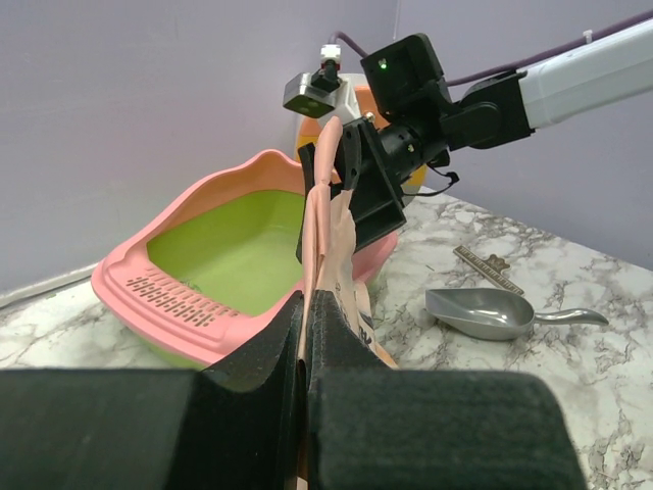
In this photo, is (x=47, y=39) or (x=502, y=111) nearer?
(x=502, y=111)

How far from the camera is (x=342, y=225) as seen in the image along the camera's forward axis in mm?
188

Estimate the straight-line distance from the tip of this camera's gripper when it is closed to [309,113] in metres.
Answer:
0.293

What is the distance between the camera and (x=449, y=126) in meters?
0.387

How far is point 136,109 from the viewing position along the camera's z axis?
57.1cm

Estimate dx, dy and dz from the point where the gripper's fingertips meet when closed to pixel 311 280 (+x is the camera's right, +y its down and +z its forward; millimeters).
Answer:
(0, -7, 3)

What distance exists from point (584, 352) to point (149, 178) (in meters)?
0.672

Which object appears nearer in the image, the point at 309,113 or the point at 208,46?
the point at 309,113

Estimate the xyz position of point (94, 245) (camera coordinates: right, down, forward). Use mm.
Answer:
(-361, -7, 608)

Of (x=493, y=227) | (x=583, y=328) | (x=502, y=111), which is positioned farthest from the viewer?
(x=493, y=227)

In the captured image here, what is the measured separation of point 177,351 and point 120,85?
39.2 cm

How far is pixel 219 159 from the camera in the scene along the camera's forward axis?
707mm

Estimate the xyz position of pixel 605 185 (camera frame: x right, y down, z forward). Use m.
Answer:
(0.505, -0.119, 0.727)

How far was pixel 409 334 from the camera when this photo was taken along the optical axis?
52.4cm

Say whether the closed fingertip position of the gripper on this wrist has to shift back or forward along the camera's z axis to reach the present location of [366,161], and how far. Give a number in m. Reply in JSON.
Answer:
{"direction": "forward", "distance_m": 0.201}

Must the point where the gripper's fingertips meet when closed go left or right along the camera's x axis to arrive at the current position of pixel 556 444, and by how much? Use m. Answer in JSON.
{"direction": "right", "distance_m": 0.024}

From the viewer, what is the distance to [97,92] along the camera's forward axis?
1.730 feet

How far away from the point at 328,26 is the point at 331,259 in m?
0.729

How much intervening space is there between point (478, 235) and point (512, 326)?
266mm

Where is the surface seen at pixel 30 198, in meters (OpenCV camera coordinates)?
(-0.397, -0.068, 0.522)

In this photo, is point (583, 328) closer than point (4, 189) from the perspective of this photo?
No

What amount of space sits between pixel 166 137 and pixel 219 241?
0.595 feet

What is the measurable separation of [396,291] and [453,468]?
22.85 inches

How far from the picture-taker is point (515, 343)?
0.521 m

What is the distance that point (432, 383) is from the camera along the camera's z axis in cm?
3.3

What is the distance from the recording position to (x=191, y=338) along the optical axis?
37.3cm

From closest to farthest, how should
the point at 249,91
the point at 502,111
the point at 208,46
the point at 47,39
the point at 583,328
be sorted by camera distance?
the point at 502,111 → the point at 47,39 → the point at 583,328 → the point at 208,46 → the point at 249,91
